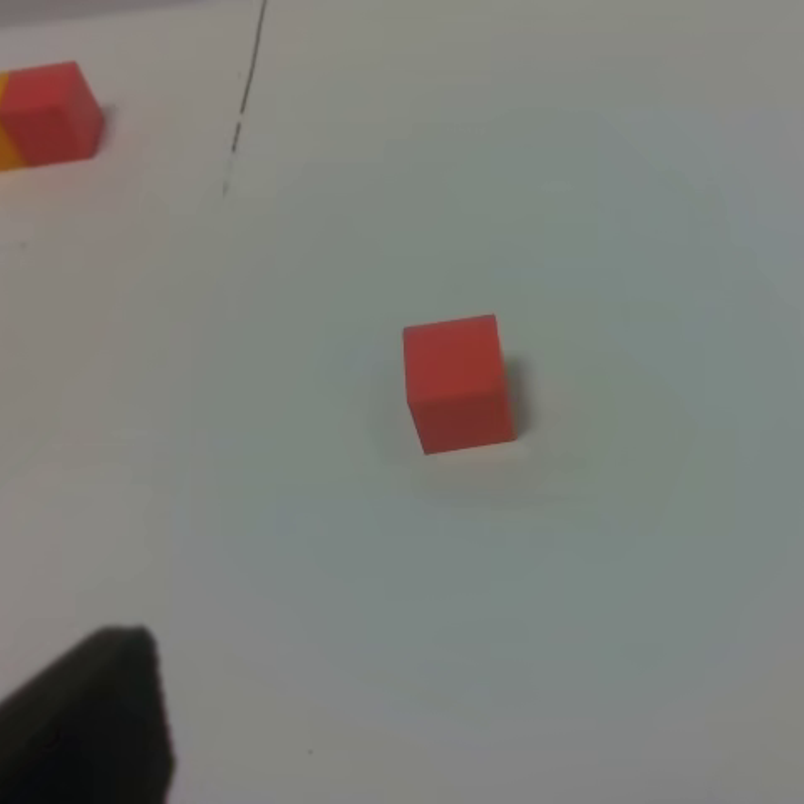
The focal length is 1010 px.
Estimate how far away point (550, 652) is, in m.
0.36
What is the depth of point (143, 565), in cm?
40.6
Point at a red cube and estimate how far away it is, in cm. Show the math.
Position in the image: (459, 382)
Opposite edges: (446, 322), (467, 447)
Size in the image = √((467 − 446)² + (447 − 322)²) = 127 px
Real size ≈ 5.3 cm
Depth = focal length × real size ÷ size in the image = 1010 × 5.3 ÷ 127 = 42.1 cm
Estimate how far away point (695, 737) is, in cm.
33.7
